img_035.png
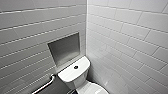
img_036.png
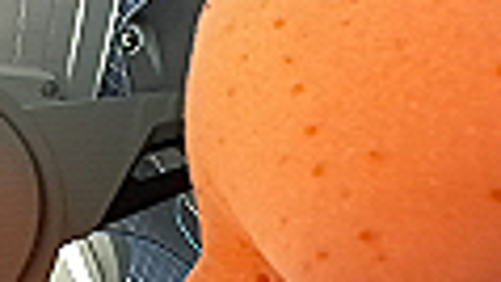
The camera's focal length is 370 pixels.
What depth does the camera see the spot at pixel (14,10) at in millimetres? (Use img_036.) 1026 millimeters
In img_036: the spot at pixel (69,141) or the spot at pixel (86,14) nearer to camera the spot at pixel (69,141)
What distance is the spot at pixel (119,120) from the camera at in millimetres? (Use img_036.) 233 millimeters
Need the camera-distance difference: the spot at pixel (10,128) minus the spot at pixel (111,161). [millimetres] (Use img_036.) -64 millimeters
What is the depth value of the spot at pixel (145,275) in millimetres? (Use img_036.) 1171 millimeters
